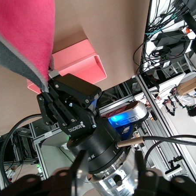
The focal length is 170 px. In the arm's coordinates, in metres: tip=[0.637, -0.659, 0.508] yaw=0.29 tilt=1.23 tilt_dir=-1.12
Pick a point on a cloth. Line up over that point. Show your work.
Cloth: pixel (20, 24)
Spot straight below the gripper: (43, 0)
Gap right in the picture ≈ -0.037 m
Gap up in the picture ≈ 0.003 m
Picture right, in the arm's axes = (cos(yaw), sin(yaw)) = (cos(0.29), sin(0.29)) = (0.958, 0.286)
Picture up, in the arm's axes = (-sin(yaw), cos(yaw)) = (-0.286, 0.958)
Move = gap right · picture right + gap up · picture up = -0.037 · (0.958, 0.286) + 0.003 · (-0.286, 0.958) = (-0.036, -0.008) m
Goal = tip + move = (0.637, -0.659) + (-0.036, -0.008) = (0.601, -0.667) m
Distance to move = √((-0.036)² + (-0.008)²) = 0.037 m
Lined up before the move (within 0.02 m)? 0.037 ≥ 0.02, so no
